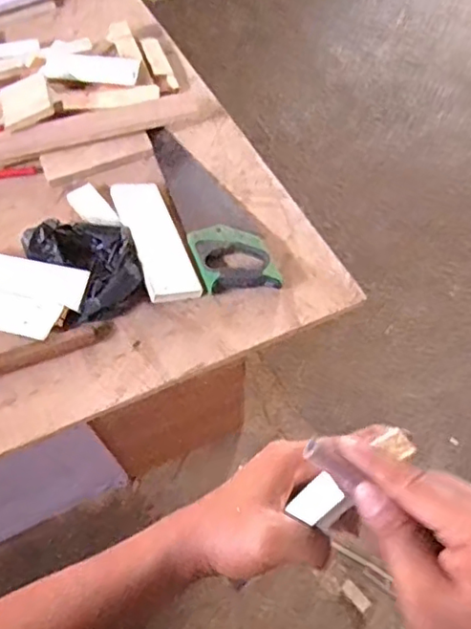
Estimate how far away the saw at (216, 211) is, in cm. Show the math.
Endpoints: (169, 131), (231, 291)
True size ≈ 29.7 cm
Size in the image = √((231 - 169)² + (291 - 131)²) = 172 px
Focal length ≈ 620 px
Distance = focal length × true size / size in the image = 620 × 29.7 / 172 = 107.1 cm
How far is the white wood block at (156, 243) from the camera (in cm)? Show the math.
Endpoints: (134, 184), (179, 300)
True size ≈ 20.7 cm
Size in the image = √((179 - 134)² + (300 - 184)²) = 124 px
Distance = focal length × true size / size in the image = 620 × 20.7 / 124 = 103.5 cm
